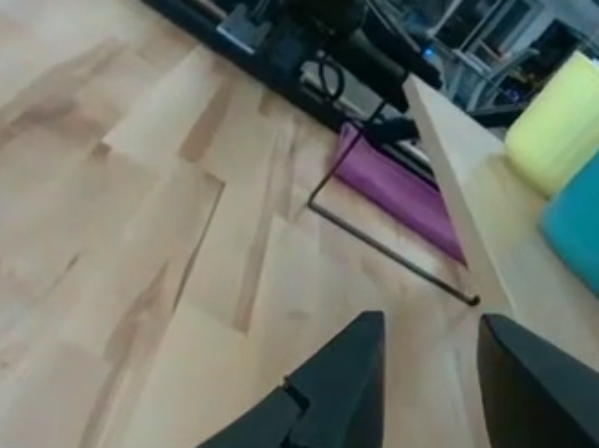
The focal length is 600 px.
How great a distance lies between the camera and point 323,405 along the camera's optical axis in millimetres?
69

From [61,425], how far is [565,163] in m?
0.348

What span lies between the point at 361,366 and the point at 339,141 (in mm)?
630

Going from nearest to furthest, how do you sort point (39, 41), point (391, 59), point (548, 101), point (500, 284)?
point (500, 284) < point (548, 101) < point (39, 41) < point (391, 59)

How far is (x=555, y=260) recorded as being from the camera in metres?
0.294

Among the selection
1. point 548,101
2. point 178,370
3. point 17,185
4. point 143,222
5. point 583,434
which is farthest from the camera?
point 548,101

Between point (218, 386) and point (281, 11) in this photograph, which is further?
point (281, 11)

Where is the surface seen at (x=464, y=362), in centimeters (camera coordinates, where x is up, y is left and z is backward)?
(-11.6, -13.7, -47.7)

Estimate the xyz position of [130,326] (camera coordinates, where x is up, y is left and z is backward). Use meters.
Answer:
(-0.050, 0.081, -0.303)

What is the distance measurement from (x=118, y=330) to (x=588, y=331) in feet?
0.711

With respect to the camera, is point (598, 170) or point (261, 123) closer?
point (598, 170)

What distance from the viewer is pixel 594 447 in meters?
0.057

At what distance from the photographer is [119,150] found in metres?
0.422

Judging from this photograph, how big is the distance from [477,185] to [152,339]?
18.5cm

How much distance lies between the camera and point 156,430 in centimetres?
26.4

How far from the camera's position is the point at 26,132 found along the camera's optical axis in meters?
0.377

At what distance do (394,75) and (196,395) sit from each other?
0.694 metres

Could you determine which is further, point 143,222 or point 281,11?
point 281,11

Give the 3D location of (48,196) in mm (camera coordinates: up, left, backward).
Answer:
(15, 135, -344)

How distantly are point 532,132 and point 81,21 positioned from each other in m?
0.397

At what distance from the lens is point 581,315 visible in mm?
251

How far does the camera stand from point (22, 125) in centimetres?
37.9

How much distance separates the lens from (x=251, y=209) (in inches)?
18.34
